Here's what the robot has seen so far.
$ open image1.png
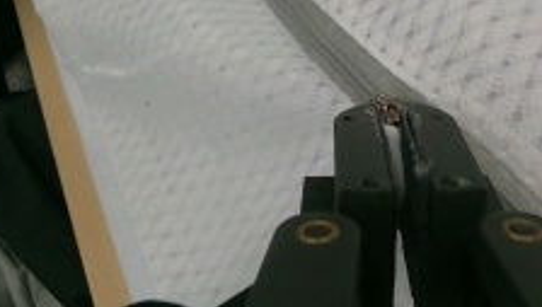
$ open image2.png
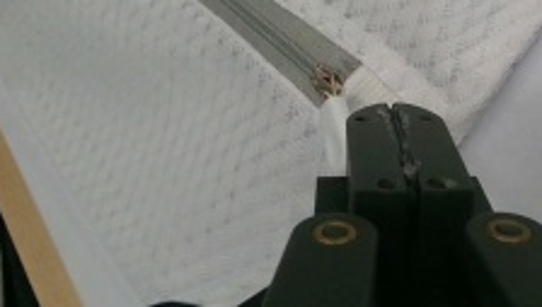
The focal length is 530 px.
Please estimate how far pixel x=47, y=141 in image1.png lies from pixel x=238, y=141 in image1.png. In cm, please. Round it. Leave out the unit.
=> 17
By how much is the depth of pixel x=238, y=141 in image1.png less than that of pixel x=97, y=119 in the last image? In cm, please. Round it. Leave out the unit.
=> 4
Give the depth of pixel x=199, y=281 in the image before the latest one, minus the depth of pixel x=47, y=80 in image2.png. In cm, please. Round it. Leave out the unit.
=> -7
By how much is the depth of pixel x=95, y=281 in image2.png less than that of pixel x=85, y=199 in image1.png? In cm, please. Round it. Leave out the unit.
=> 3
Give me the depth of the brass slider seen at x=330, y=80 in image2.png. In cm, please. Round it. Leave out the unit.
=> 16
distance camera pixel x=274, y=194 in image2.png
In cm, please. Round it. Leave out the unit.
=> 16
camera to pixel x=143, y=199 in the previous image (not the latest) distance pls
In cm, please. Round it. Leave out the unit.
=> 19
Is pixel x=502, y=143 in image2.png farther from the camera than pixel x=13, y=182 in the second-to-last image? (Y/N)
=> N.
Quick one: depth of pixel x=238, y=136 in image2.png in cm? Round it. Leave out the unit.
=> 17
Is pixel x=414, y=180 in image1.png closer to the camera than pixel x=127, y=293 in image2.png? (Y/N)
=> Y.
